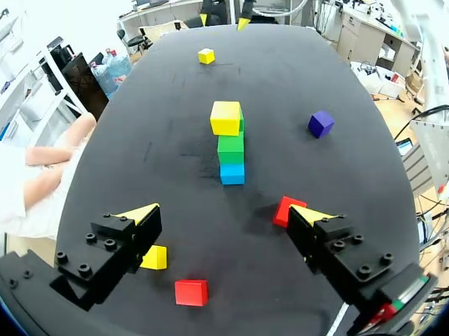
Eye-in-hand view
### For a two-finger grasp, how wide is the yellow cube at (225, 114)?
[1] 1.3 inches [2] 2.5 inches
[1]

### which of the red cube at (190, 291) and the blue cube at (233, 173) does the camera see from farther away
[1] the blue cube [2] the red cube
[1]

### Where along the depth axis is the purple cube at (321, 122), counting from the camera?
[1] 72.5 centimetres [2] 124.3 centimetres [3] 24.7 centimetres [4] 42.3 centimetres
[3]

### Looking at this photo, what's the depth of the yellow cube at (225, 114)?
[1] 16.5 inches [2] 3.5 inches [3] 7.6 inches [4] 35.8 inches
[3]

